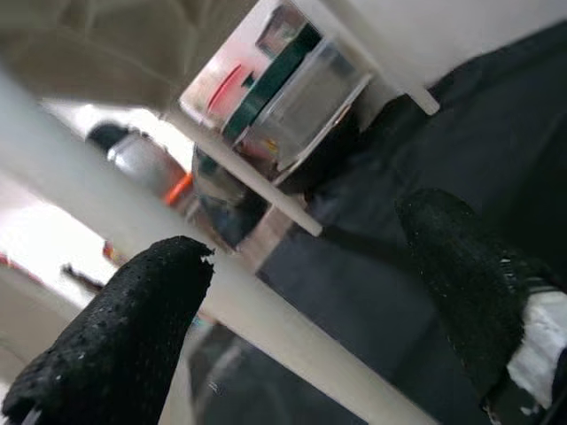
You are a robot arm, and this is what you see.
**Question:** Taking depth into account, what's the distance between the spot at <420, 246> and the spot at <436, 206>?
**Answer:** 0.4 inches

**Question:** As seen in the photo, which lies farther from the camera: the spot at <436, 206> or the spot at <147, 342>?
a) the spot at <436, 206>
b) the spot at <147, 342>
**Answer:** a)

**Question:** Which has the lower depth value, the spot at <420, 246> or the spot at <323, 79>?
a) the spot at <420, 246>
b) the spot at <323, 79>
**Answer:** a)

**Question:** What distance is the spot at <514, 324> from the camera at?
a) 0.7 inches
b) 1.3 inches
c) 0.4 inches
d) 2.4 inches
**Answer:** d)

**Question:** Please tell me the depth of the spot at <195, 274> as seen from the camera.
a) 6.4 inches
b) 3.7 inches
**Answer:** b)

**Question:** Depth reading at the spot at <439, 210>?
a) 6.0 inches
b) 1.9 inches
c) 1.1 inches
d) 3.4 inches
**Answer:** d)

